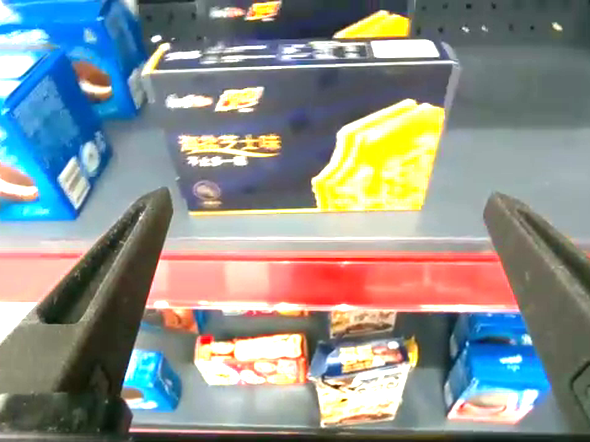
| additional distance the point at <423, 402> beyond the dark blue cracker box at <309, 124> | 33.5 cm |
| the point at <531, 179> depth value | 29.0 cm |
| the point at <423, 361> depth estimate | 59.6 cm |
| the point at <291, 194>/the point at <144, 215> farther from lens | The point at <291, 194> |
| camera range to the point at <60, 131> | 25.9 cm |
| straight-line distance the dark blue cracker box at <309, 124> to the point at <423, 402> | 48.6 cm |
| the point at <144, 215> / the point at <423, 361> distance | 58.0 cm |
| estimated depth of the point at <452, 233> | 25.8 cm |
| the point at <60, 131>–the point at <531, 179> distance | 32.5 cm |
